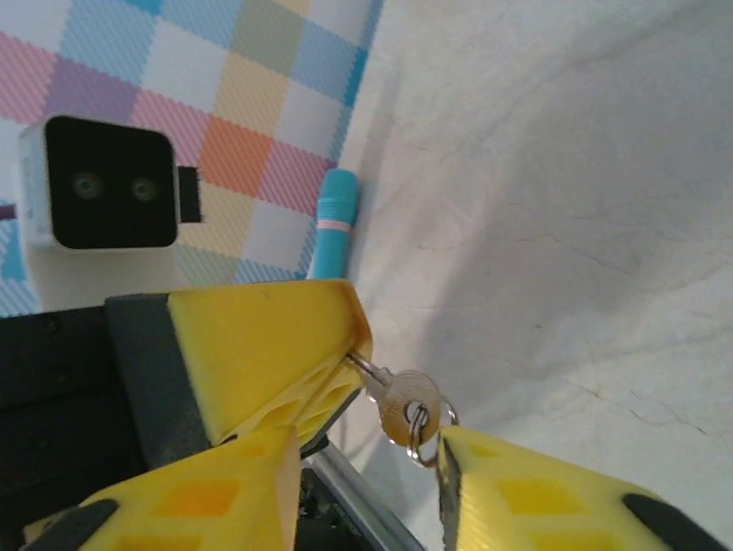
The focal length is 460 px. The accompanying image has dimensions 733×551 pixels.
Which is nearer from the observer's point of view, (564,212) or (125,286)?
(125,286)

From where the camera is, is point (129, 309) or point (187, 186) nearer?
point (129, 309)

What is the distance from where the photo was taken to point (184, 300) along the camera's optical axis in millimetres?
97

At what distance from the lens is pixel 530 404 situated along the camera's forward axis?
11.05 inches

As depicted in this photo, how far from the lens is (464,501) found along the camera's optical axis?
0.240ft

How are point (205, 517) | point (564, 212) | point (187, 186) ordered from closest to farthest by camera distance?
point (205, 517) → point (187, 186) → point (564, 212)

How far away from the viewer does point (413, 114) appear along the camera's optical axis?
1.564 ft

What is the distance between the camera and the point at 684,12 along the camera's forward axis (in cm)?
25.3

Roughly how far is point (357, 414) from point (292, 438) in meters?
0.363

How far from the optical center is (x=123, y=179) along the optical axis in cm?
14.9

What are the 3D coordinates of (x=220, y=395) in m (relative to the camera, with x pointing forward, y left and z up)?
(0.093, 0.030, -0.024)

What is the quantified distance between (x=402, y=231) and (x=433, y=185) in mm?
54

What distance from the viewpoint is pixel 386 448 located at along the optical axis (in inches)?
15.37

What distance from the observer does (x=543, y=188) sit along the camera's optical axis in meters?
0.310

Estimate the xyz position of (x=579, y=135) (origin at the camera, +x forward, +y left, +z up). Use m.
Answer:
(0.294, -0.136, 0.090)

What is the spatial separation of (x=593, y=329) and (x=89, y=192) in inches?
9.79

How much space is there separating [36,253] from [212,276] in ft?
1.638

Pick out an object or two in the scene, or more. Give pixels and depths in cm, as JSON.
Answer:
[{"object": "key", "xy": [402, 406], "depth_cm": 9.4}]
